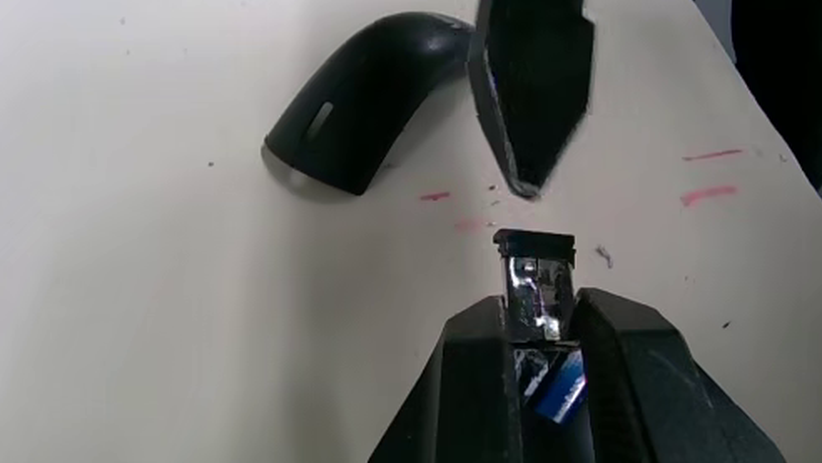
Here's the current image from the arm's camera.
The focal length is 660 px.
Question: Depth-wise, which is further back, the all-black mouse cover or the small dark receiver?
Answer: The all-black mouse cover.

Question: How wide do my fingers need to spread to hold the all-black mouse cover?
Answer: 0.042 meters.

